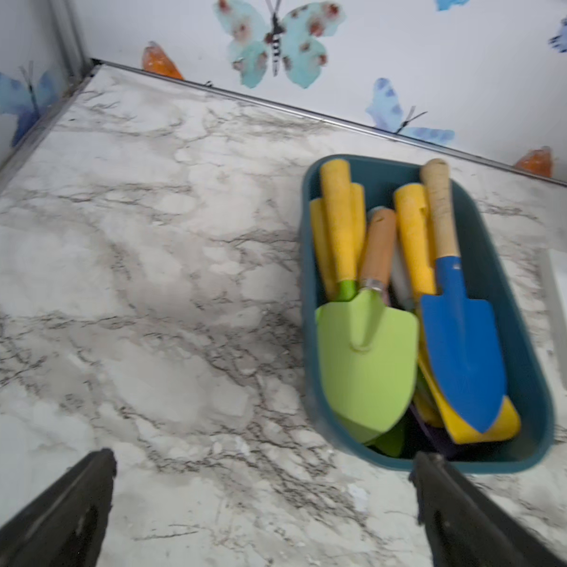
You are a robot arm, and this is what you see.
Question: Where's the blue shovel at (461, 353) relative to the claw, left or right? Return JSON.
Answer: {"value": "right"}

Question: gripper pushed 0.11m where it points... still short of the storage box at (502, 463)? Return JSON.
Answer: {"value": false}

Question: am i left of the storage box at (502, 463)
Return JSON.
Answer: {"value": true}

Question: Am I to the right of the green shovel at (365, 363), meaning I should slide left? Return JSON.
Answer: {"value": false}

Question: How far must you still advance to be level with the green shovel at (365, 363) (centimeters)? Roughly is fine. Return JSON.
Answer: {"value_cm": 11}

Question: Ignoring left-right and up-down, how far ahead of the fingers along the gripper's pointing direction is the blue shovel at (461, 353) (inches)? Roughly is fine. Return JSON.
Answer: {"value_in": 5}

